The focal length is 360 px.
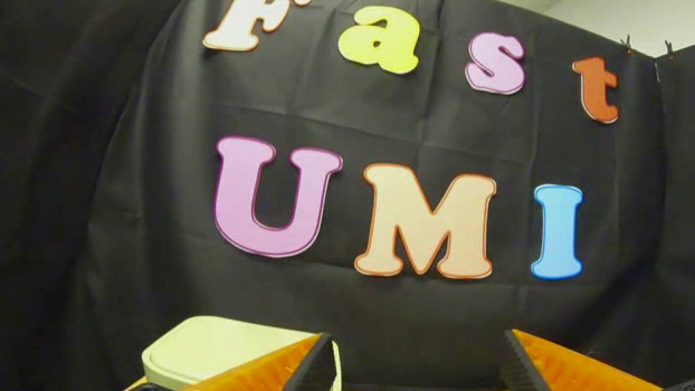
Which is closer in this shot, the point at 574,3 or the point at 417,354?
the point at 417,354

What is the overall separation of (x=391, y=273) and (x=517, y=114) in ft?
1.928

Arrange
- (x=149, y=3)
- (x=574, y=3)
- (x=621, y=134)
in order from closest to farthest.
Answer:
(x=149, y=3) < (x=621, y=134) < (x=574, y=3)

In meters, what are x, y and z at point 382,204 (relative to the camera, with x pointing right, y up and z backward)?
(0.081, -0.026, -0.821)

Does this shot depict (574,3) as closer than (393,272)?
No

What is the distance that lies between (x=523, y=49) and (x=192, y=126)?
97.6 cm

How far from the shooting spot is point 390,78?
2.880 ft

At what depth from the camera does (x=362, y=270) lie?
801 mm

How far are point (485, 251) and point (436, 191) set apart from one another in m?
0.211

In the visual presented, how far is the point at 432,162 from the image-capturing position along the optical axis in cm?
84.9

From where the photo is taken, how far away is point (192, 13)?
0.859 metres

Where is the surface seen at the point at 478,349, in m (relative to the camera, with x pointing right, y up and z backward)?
(0.307, -0.453, -0.775)

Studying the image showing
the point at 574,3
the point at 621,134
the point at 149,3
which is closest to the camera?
the point at 149,3

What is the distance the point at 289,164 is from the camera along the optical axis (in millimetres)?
820

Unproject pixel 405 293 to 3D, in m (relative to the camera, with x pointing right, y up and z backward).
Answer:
(0.127, -0.264, -0.798)

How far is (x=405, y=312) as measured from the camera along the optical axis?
2.600 feet

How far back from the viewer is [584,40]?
34.73 inches

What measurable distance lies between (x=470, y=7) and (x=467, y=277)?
0.918 m

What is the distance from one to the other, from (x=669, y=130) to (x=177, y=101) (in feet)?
4.935

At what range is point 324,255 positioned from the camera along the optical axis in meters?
0.803

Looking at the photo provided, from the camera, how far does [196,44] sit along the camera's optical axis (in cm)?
85.1

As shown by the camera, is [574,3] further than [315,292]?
Yes

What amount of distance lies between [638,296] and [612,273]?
15.9cm
